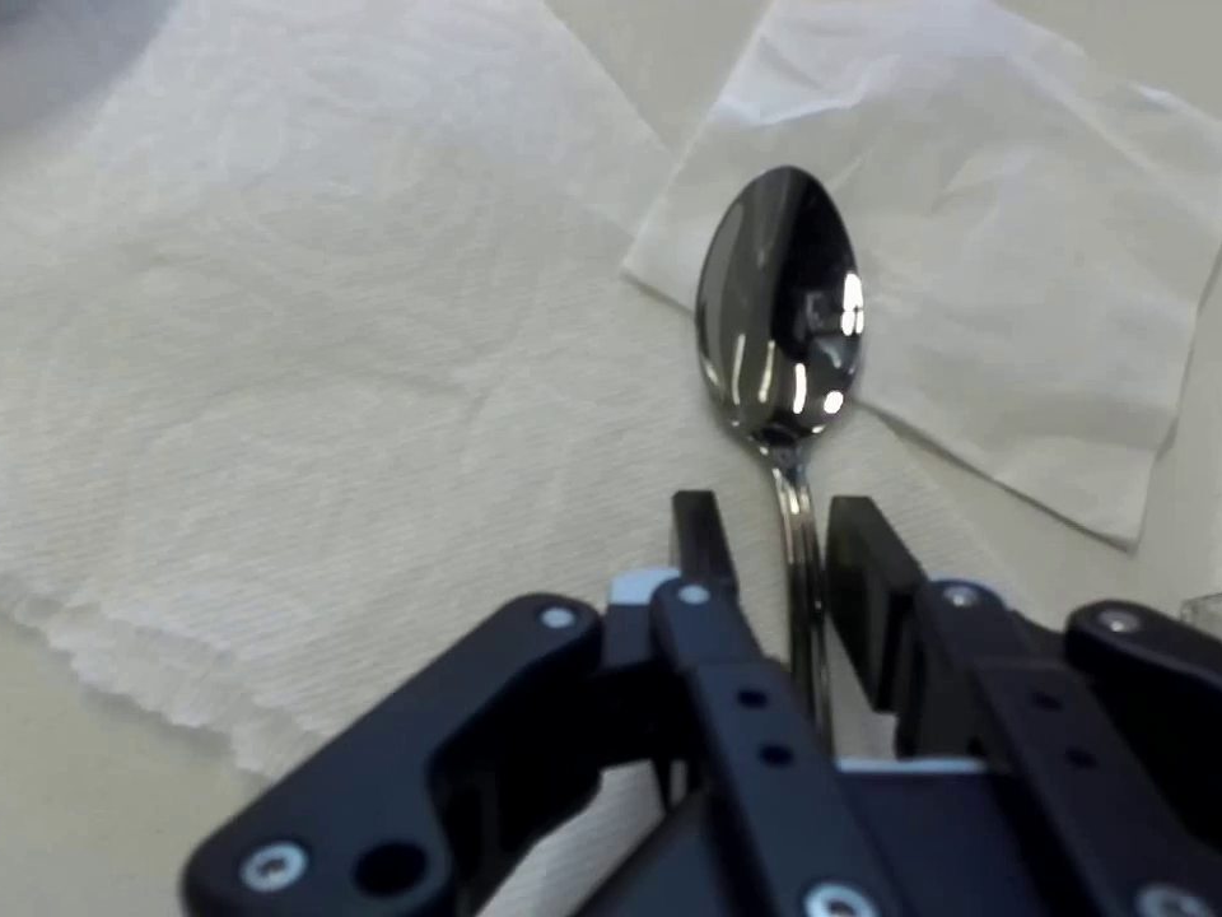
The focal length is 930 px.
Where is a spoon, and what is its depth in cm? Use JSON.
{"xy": [780, 288], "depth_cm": 18.6}
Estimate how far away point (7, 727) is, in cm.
14.8
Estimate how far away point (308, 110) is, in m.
0.190
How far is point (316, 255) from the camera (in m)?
0.182
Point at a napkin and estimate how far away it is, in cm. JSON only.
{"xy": [1030, 180], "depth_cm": 22.1}
